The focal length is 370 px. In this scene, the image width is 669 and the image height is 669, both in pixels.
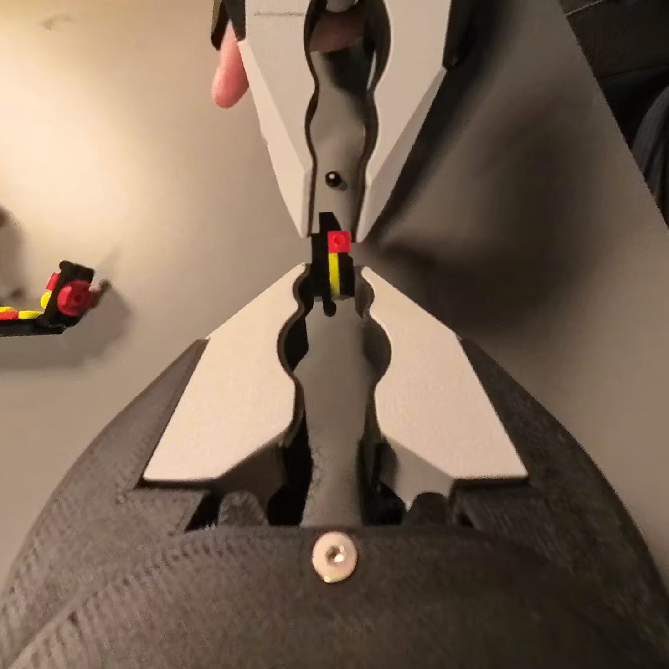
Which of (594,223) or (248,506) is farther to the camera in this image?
(594,223)

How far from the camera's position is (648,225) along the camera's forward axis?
0.174 m

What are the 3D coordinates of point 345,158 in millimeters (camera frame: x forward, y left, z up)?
(186, -6, 94)

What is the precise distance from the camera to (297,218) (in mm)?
133

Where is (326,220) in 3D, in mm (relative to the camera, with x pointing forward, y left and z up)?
(137, 3, 45)

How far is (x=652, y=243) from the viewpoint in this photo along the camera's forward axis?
17.3 centimetres

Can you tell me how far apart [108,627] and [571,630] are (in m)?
0.055

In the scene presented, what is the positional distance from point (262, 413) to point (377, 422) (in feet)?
0.077

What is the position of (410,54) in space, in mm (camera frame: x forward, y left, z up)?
(113, -25, 92)

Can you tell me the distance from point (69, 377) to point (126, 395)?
28 mm

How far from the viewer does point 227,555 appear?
0.173 ft

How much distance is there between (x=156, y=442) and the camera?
0.072m

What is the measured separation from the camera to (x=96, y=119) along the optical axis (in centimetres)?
19.4

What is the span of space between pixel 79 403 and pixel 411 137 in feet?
0.575

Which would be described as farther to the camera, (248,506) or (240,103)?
(240,103)

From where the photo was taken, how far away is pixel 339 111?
0.191 metres

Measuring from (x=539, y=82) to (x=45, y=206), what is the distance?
0.272 m

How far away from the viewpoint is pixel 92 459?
0.069 metres

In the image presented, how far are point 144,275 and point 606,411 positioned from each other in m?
0.217

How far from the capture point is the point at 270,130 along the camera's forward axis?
12.0 cm
